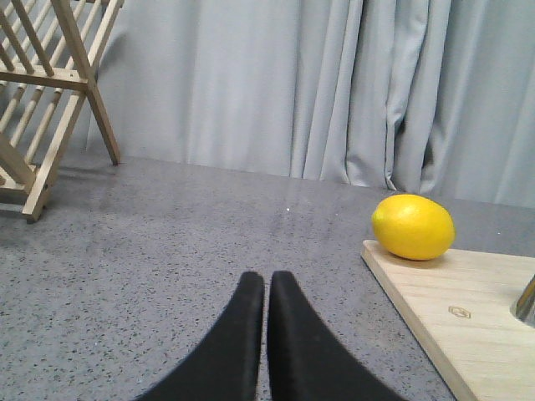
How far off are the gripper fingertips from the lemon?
30.4 centimetres
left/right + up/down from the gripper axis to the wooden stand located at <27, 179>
24.4 centimetres left, 7.4 centimetres down
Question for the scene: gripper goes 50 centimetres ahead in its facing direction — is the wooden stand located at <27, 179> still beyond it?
No
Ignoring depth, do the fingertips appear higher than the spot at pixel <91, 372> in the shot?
Yes
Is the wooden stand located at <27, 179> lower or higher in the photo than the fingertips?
Higher
